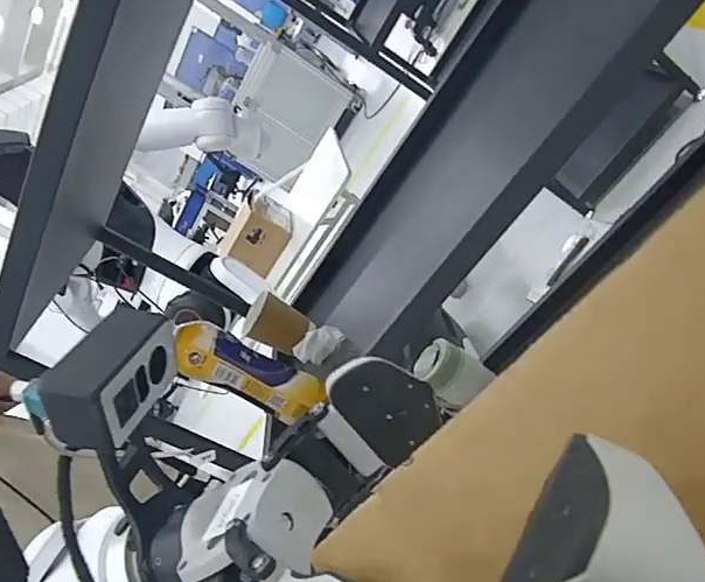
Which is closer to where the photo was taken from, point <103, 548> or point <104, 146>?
That's point <103, 548>.
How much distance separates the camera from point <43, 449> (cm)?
It's about 67 cm away.
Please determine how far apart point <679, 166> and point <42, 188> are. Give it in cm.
Approximately 77 cm.
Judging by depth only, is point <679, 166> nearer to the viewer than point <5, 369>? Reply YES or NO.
NO
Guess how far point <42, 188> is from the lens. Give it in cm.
Depth: 44 cm.
